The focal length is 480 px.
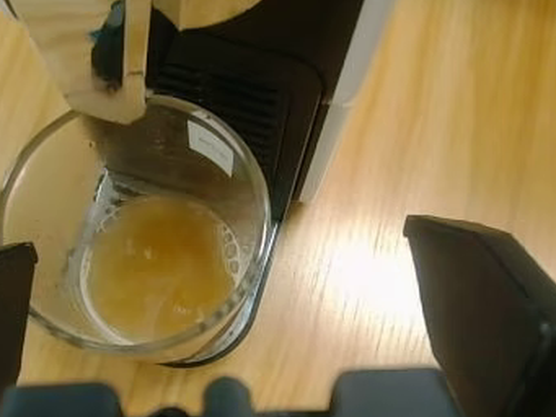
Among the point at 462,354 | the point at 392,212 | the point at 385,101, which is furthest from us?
the point at 385,101

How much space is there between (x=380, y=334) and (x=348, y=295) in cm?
2.3

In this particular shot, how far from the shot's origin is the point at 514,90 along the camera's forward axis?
0.286 metres

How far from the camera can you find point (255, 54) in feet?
0.412

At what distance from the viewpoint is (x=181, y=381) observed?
8.20 inches

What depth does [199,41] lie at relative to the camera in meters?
0.125

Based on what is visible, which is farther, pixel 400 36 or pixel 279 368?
pixel 400 36

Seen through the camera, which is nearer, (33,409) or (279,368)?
(33,409)

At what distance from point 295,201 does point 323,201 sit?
14 millimetres

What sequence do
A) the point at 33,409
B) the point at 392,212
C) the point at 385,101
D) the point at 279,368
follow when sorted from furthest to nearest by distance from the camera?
the point at 385,101
the point at 392,212
the point at 279,368
the point at 33,409

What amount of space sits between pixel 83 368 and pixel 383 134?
0.191 meters

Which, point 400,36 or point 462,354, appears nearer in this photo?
point 462,354

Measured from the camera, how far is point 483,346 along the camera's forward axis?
3.64 inches

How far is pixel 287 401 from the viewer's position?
0.211 m

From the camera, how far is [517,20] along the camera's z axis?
0.305 meters

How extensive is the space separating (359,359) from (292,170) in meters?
0.100

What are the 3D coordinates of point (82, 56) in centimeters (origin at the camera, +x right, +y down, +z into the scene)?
(-3.5, -2.8, 8.9)

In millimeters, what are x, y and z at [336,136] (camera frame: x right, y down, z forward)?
(22, -27, 191)

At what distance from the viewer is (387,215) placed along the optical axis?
9.88 inches

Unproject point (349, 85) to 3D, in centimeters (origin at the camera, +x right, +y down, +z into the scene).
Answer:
(1.8, -3.1, 13.1)

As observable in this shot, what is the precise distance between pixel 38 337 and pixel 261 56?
0.549 ft

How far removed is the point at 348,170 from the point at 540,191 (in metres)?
0.097

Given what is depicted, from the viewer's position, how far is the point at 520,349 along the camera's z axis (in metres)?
0.082
